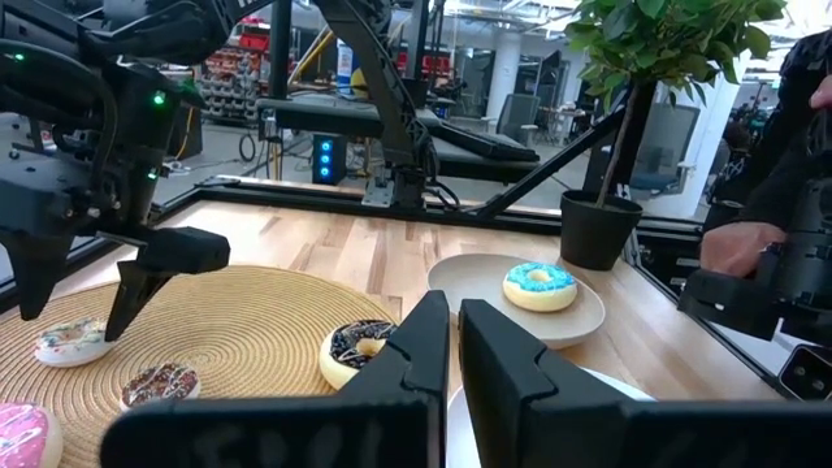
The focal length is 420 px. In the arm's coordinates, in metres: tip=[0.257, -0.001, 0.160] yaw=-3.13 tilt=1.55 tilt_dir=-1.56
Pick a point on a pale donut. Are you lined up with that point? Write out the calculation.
Pale donut: pixel (72, 341)
Where the gripper would land if it went straight down: below the image
Gap right in the image: about -0.274 m
Gap up in the image: about 0.188 m
Image right, in the arm's axes = (cos(yaw), sin(yaw)) = (cos(-3.13), sin(-3.13)) = (-1.000, -0.012)
Image up, in the arm's axes = (-sin(yaw), cos(yaw)) = (0.012, -1.000)
Move = gap right * image right + gap up * image up = -0.274 * (-1.000, -0.012) + 0.188 * (0.012, -1.000) = (0.276, -0.185) m
Goal = tip + move = (0.257, -0.001) + (0.276, -0.185) = (0.533, -0.186) m
Length of the move = sqrt(0.276^2 + (-0.185)^2) = 0.332 m
Lined up (within 0.02 m)? 0.332 >= 0.02, so no
